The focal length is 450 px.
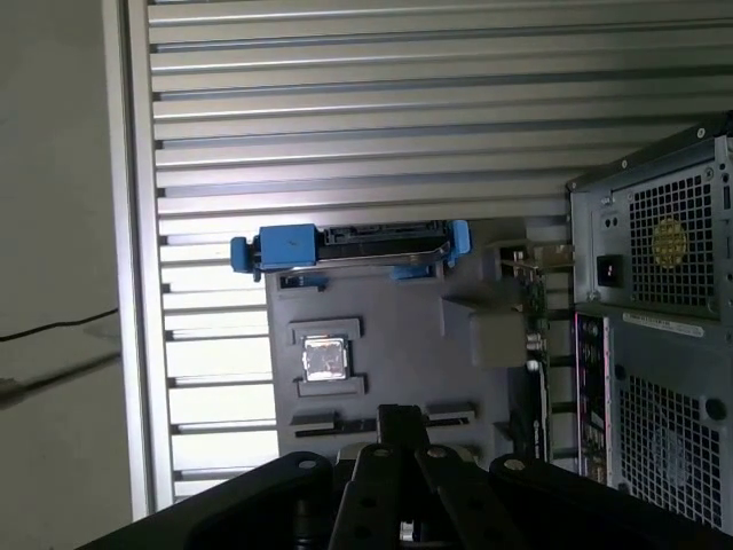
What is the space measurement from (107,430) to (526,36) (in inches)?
50.72

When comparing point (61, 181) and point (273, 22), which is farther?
point (61, 181)

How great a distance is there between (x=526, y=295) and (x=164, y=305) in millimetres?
289

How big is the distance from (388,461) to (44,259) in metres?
1.36

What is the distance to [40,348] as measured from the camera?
116.9 cm

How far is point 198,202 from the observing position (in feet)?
1.23

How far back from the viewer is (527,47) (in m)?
0.38

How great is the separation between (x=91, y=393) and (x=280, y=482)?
1.31 m

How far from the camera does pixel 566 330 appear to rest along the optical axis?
380 millimetres

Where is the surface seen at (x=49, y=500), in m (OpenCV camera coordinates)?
(-0.839, 0.583, 1.184)

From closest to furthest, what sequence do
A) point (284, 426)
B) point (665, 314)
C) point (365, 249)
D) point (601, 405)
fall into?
point (365, 249) → point (665, 314) → point (601, 405) → point (284, 426)

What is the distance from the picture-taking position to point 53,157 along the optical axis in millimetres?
1165

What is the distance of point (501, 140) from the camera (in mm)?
376

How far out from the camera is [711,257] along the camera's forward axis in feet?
0.80

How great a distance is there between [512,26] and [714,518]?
1.206 ft

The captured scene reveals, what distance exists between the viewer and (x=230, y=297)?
376 mm

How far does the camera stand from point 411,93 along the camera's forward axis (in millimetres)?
375

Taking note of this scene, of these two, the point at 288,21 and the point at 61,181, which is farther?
the point at 61,181

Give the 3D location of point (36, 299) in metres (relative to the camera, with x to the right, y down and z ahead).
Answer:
(-0.866, 0.052, 1.170)

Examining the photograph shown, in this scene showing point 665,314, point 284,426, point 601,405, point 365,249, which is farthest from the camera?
point 284,426

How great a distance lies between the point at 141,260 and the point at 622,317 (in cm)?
37.2

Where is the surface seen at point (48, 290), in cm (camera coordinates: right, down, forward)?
(-83.2, 2.8, 117.0)
